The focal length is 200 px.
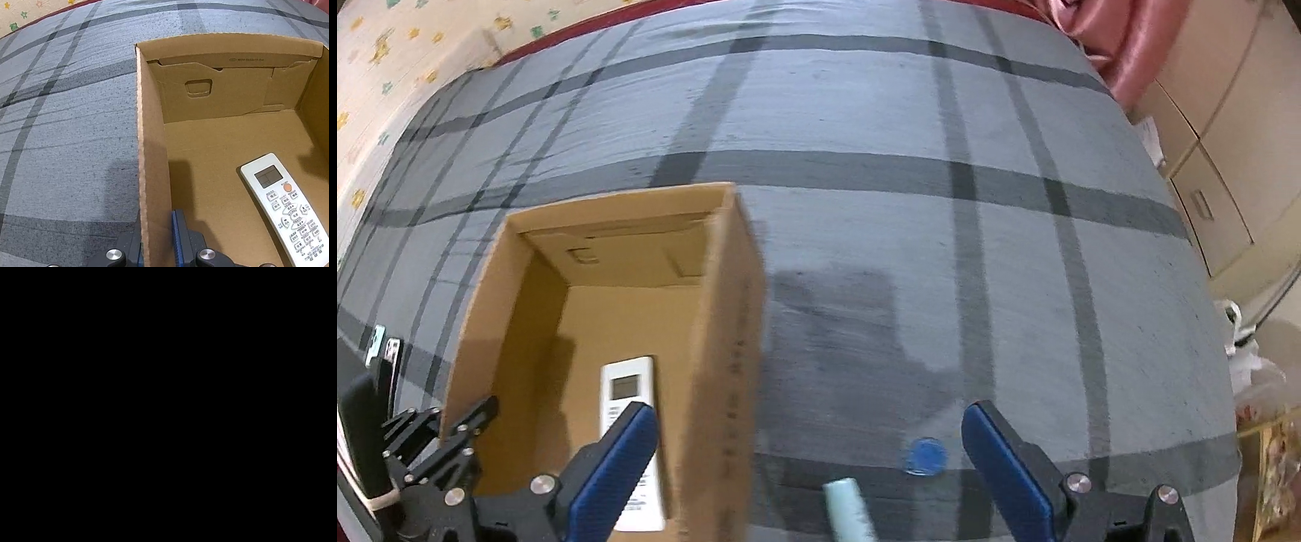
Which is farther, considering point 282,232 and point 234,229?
point 234,229

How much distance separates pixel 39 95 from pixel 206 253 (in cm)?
41.0

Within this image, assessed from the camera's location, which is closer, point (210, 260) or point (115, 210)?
point (210, 260)

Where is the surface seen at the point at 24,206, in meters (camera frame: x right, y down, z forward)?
(-0.182, 0.087, 0.203)

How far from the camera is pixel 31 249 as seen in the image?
0.547 feet

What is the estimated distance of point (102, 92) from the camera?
1.037 feet

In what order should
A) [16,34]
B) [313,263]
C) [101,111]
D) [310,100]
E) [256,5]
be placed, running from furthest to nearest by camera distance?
[16,34] → [256,5] → [101,111] → [310,100] → [313,263]

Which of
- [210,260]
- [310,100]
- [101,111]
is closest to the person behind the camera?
[210,260]

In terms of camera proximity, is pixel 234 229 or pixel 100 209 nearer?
pixel 234 229

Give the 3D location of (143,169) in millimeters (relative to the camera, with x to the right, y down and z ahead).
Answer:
(-10, 17, 97)

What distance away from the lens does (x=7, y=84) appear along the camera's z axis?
40.9 cm

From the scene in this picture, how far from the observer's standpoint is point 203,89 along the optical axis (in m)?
0.22

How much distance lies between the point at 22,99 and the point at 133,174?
0.32m

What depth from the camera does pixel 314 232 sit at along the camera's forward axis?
0.429 ft

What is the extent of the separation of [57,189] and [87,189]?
43 millimetres

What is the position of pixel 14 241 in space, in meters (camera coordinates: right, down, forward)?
(-0.188, 0.127, 0.172)

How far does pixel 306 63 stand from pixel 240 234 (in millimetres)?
208

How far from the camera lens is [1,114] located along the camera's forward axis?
334mm

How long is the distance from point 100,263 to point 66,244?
0.491ft

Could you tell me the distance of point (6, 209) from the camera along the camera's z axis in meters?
0.20

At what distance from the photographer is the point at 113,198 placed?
20.2 cm

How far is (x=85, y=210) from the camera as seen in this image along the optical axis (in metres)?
0.20

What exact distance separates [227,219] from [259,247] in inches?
1.75
